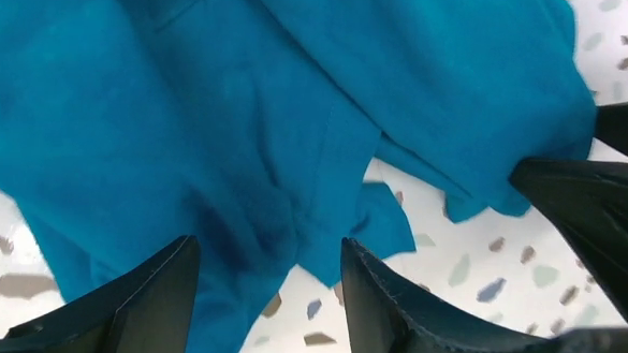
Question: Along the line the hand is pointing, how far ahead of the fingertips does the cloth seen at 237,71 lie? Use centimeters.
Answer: 6.1 cm

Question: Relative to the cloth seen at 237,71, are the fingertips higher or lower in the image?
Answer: lower

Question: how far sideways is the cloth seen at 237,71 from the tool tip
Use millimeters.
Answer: 13 mm left

